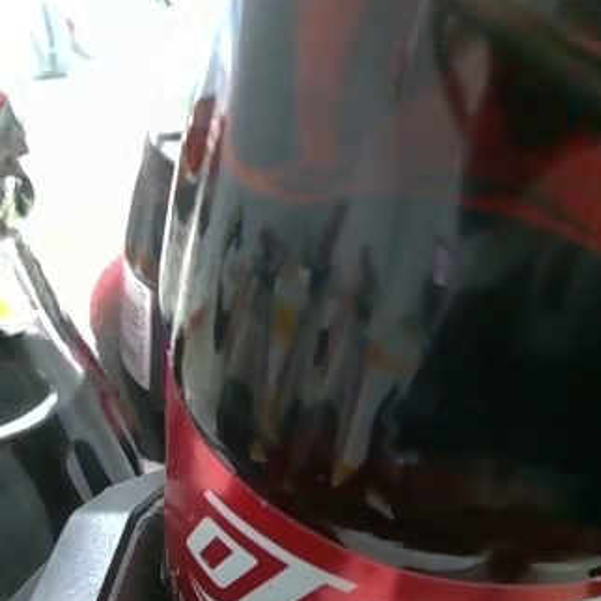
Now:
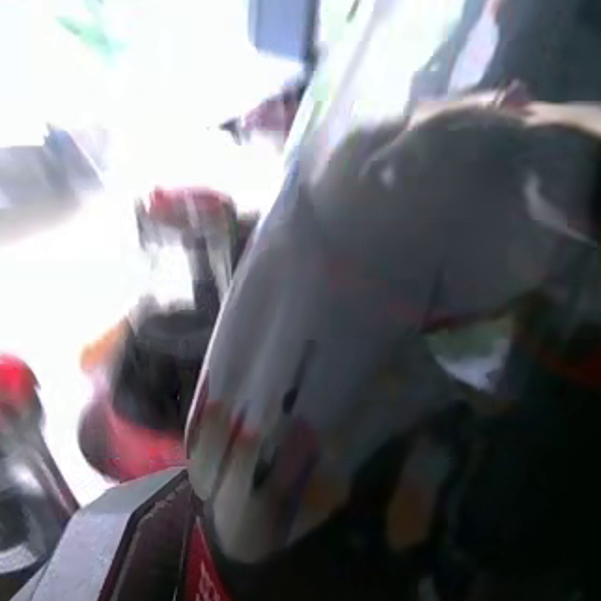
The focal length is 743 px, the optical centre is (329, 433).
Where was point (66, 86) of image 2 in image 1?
out of view
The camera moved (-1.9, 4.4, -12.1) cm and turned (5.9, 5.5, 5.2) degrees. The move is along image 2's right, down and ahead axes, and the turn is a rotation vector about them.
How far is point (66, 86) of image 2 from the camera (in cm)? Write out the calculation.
Same point in image 1: out of view, so can't triangulate
Depth ≈ 55.6 cm
